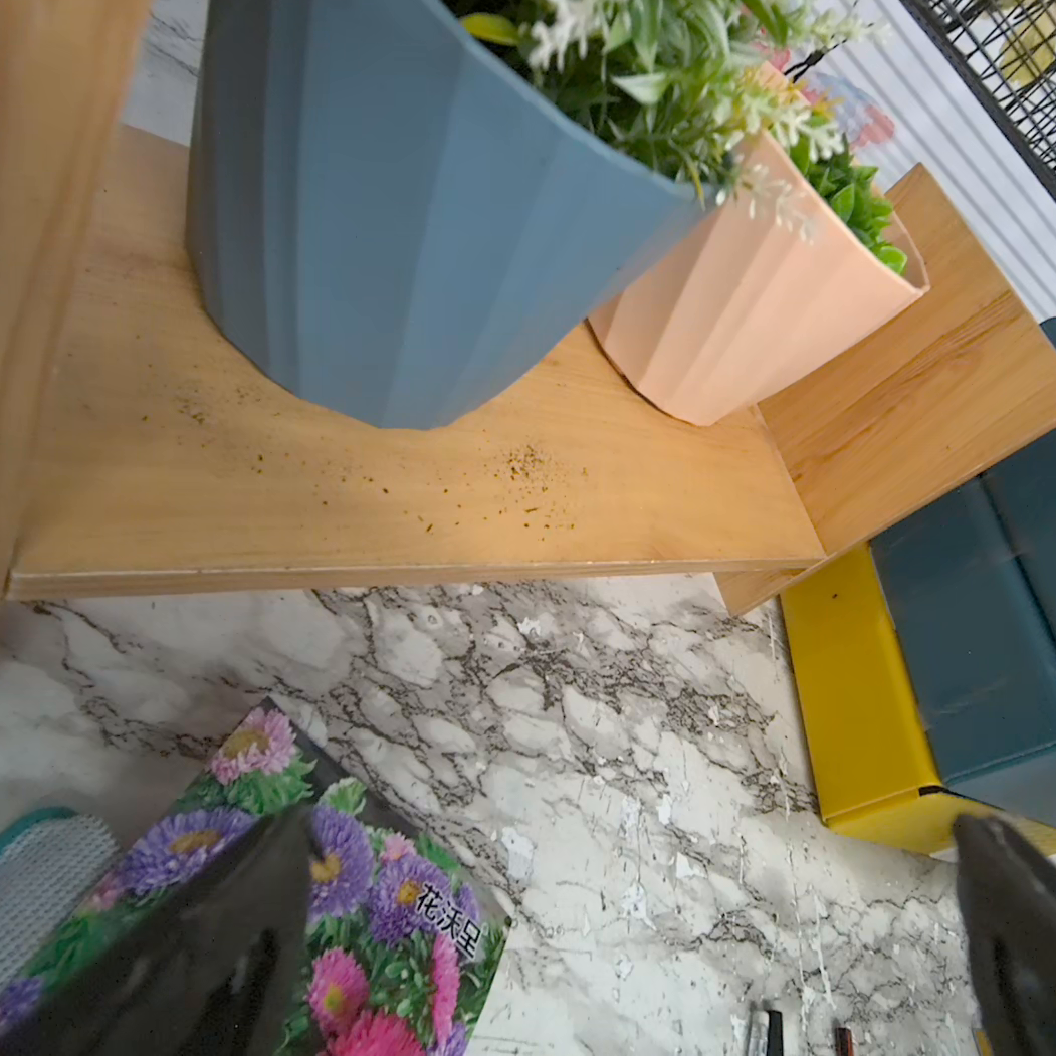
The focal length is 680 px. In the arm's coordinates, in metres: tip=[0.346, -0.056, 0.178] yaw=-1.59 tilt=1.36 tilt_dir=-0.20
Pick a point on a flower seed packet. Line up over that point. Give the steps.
Flower seed packet: pixel (408, 936)
Where the gripper would land: (237, 1034)
Gap right in the picture ≈ 0.036 m
Gap up in the picture ≈ 0.024 m
Picture right, in the arm's axes = (cos(yaw), sin(yaw)) = (cos(-1.59), sin(-1.59)) = (-0.019, -1.000)
Picture up, in the arm's axes = (-sin(yaw), cos(yaw)) = (1.000, -0.019)
Move = gap right × picture right + gap up × picture up = 0.036 × (-0.019, -1.000) + 0.024 × (1.000, -0.019) = (0.023, -0.036) m
Goal = tip + move = (0.346, -0.056) + (0.023, -0.036) = (0.369, -0.092) m
Length of the move = √(0.023² + (-0.036)²) = 0.043 m
Lined up already (within 0.02 m)? 0.043 ≥ 0.02, so no
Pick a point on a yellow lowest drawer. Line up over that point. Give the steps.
Yellow lowest drawer: pixel (876, 777)
Where the gripper would land: (237, 1034)
Gap right in the picture ≈ 0.260 m
Gap up in the picture ≈ 0.119 m
Picture right, in the arm's axes = (cos(yaw), sin(yaw)) = (cos(-1.59), sin(-1.59)) = (-0.019, -1.000)
Picture up, in the arm's axes = (-sin(yaw), cos(yaw)) = (1.000, -0.019)
Move = gap right × picture right + gap up × picture up = 0.260 × (-0.019, -1.000) + 0.119 × (1.000, -0.019) = (0.114, -0.262) m
Goal = tip + move = (0.346, -0.056) + (0.114, -0.262) = (0.460, -0.318) m
Length of the move = √(0.114² + (-0.262)²) = 0.286 m
Lined up already (within 0.02 m)? 0.286 ≥ 0.02, so no
